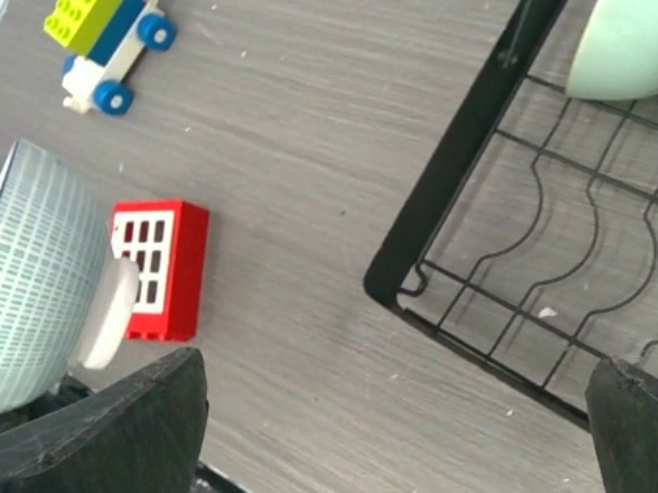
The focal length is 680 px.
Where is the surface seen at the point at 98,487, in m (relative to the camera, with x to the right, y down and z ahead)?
(-0.033, 0.035, 0.099)

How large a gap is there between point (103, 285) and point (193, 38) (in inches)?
13.66

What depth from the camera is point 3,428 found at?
0.27 meters

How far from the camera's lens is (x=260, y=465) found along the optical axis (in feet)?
1.50

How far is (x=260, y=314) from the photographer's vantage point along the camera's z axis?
482 millimetres

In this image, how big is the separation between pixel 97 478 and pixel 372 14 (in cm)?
44.2

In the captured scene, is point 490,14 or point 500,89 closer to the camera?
point 500,89

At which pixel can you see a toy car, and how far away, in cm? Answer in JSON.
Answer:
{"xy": [108, 28], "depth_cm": 54.8}

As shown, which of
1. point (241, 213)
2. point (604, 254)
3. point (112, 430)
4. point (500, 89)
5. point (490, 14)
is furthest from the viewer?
point (241, 213)

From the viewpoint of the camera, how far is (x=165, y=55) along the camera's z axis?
1.889 ft

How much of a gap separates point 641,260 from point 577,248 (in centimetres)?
3.7

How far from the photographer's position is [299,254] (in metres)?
0.48

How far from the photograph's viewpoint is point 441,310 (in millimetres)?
418

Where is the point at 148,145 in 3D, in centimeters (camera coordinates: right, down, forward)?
(-14.2, -8.0, 56.5)

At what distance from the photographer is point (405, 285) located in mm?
433

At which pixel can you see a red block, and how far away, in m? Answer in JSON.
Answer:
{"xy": [159, 269], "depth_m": 0.490}

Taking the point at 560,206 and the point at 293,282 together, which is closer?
the point at 560,206

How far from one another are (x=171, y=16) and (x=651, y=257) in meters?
0.42

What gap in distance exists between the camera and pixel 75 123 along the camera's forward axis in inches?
24.02
